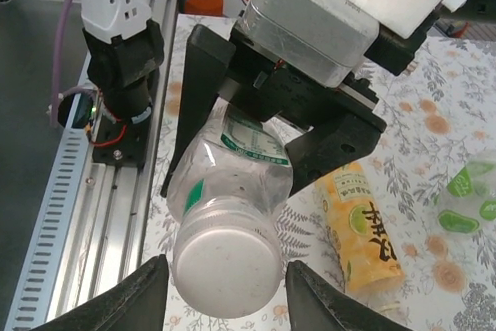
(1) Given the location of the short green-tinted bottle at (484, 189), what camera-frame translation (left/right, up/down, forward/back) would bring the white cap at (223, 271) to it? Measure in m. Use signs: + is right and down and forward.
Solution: 0.281, -0.050, 0.291
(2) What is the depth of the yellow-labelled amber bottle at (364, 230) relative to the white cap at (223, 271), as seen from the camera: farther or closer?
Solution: farther
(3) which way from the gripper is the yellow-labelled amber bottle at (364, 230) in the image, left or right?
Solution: right
